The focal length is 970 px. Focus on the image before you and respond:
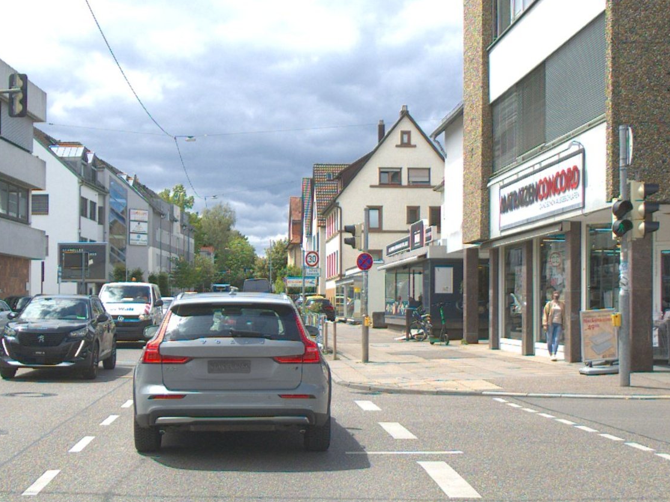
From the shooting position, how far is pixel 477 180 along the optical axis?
89.7 ft

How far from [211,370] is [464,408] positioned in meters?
5.72

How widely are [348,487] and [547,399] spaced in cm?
756

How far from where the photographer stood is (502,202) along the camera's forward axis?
83.2 ft

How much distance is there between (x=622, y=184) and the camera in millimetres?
16924

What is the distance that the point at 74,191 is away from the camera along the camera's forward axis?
78078 millimetres

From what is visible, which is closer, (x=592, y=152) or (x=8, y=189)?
(x=592, y=152)

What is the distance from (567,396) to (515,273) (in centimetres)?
1370

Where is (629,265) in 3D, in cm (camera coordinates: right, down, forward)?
(535, 26, 1816)

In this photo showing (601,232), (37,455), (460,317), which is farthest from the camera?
(460,317)

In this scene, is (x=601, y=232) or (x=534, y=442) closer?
(x=534, y=442)

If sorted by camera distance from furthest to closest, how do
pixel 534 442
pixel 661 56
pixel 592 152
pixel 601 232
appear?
pixel 601 232, pixel 592 152, pixel 661 56, pixel 534 442

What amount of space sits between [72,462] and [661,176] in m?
12.3

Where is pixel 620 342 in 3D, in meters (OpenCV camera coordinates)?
(5.07, 1.56, 17.69)

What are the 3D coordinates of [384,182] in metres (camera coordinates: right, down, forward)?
(3.38, -4.45, 67.03)

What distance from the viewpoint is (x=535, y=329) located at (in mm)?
24269

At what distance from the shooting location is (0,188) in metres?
46.5

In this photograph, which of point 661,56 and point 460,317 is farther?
point 460,317

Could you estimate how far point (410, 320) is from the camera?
34.6m

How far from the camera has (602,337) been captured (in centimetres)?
1797

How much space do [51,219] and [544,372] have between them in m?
65.6

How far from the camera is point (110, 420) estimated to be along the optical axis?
1126 cm

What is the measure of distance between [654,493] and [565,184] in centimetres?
1395
